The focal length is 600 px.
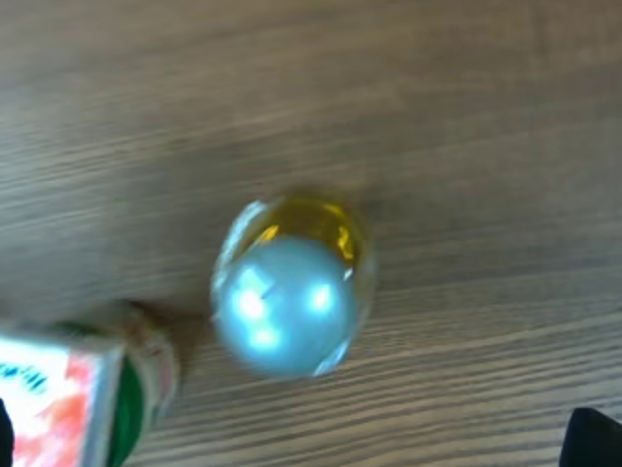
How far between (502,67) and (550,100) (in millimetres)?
28

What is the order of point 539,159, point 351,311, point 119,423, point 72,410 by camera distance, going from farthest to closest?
point 539,159, point 119,423, point 72,410, point 351,311

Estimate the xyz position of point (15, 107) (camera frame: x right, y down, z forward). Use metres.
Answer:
(-0.151, -0.064, 0.298)

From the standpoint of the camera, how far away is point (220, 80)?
295mm

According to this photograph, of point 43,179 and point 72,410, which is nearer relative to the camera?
point 72,410

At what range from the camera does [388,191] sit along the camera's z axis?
0.295 metres

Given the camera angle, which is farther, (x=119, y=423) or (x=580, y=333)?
(x=580, y=333)

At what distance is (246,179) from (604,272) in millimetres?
179

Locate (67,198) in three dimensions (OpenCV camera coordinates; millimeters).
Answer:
(-124, -18, 298)

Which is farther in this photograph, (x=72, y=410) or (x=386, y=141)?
(x=386, y=141)

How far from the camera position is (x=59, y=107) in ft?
0.975

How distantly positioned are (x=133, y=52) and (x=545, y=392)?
0.865 feet

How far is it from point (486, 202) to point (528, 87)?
5.9 cm

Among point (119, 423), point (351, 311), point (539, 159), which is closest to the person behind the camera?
point (351, 311)

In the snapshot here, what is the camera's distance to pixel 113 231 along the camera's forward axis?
11.73 inches

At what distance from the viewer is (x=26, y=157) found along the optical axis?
29.8 centimetres

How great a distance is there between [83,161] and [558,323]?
248 millimetres

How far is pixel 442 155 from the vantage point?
0.294 meters

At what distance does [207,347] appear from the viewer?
29.9 centimetres

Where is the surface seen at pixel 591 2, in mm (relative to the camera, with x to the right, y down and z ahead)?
(136, -112, 290)

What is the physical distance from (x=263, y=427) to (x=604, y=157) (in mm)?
212

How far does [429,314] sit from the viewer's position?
0.972ft

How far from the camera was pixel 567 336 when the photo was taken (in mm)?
295
